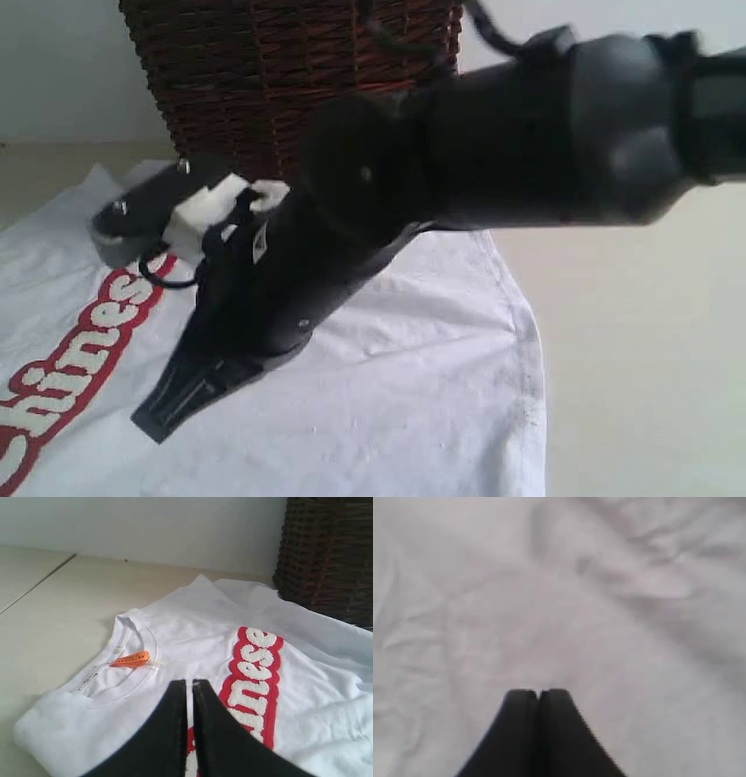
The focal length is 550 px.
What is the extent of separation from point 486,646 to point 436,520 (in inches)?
2.59

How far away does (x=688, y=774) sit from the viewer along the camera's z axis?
0.241m

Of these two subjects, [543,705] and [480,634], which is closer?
[543,705]

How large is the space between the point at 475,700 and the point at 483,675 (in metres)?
0.011

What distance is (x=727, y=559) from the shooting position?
249 millimetres

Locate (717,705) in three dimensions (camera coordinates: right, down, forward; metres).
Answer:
(0.067, 0.029, 0.242)

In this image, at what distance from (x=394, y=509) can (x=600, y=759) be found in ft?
0.679

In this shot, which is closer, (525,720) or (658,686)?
(525,720)

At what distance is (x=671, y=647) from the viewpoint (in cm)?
24.5

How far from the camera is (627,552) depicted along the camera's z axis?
25.0 centimetres

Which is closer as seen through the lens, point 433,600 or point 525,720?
point 525,720

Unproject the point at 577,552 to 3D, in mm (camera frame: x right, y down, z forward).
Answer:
(8, -39, 251)

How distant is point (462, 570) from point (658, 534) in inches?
3.63

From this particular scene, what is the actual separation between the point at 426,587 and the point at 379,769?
0.275 ft

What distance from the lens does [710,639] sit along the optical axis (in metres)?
0.245

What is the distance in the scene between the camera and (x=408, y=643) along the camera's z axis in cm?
25.5

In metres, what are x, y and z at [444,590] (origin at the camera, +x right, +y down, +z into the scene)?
(-0.054, -0.022, 0.256)

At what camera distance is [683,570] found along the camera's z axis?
0.816 feet

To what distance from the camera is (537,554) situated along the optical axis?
0.826ft

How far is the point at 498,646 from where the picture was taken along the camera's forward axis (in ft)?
0.822

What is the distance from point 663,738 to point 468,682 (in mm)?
88
